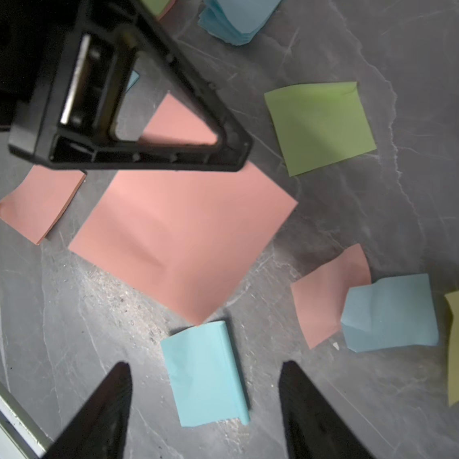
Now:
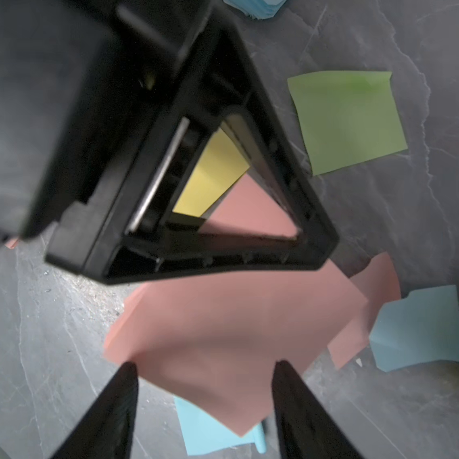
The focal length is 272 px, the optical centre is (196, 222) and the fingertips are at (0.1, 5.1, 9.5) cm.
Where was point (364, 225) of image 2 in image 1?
[337, 220]
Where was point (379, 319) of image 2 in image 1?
[348, 302]
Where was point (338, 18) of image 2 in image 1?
[308, 38]
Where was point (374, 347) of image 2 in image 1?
[345, 329]
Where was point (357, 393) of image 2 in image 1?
[335, 375]
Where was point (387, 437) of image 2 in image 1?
[365, 417]
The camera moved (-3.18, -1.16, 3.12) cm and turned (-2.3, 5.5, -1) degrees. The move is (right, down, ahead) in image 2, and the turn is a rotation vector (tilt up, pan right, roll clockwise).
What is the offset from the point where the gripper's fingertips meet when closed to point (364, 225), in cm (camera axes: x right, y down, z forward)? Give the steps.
Match in image 1: (337, 220)
Lens distortion: small
Without the rotation = (337, 220) rotated by (2.3, -5.5, 1) degrees = (306, 212)
Shift in x = 306 − 364 = -58 px
Pixels from centre = 306 − 196 = 110 px
Depth = (focal length × move right − pixels from centre × move ahead) / shift = (272 × (-3.18) − 110 × 3.12) / (-58) = (-864.96 − 343.2) / (-58) = -1208.16 / (-58) = 20.8 cm
Right of the camera = (x − centre x) × depth / focal length = (364 − 196) × 20.8 / 272 = 12.8 cm
Down from the camera = (y − centre y) × depth / focal length = (225 − 222) × 20.8 / 272 = 0.2 cm
From the fingertips = (right, down, depth) − fingertips = (12.8, 0.2, 20.8) − (0.1, 5.1, 9.5) = (12.7, -4.9, 11.3) cm
Between the fingers? no
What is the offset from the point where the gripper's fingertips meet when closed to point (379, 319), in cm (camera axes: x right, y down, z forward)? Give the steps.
Match in image 1: (348, 302)
Lens distortion: small
Without the rotation = (348, 302) rotated by (2.3, -5.5, 1) degrees = (313, 289)
Shift in x = 313 − 379 = -66 px
Pixels from centre = 313 − 196 = 117 px
Depth = (focal length × move right − pixels from centre × move ahead) / shift = (272 × (-3.18) − 117 × 3.12) / (-66) = (-864.96 − 365.04) / (-66) = -1230 / (-66) = 18.6 cm
Right of the camera ≈ 12.5 cm
Down from the camera ≈ 6.2 cm
From the fingertips = (right, down, depth) − fingertips = (12.5, 6.2, 18.6) − (0.1, 5.1, 9.5) = (12.4, 1.1, 9.1) cm
Between the fingers? no
